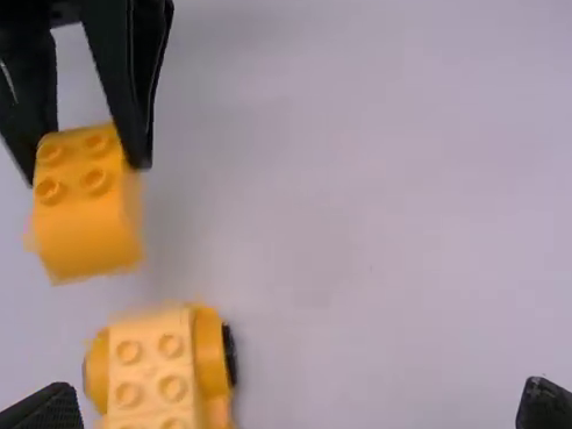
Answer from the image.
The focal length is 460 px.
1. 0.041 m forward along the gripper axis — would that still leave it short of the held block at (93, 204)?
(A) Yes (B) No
A
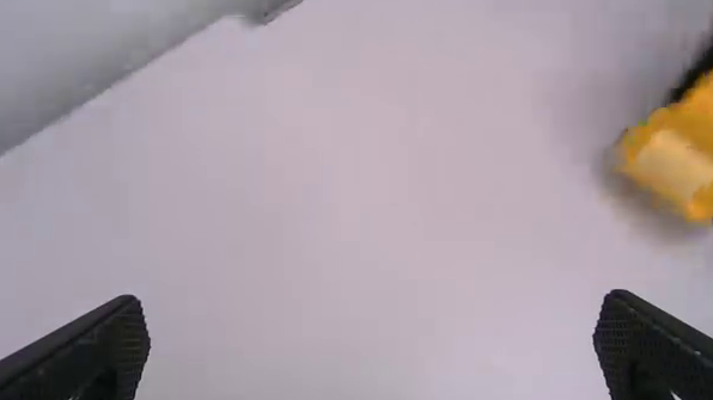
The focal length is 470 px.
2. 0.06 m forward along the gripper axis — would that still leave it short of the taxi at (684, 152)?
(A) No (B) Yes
B
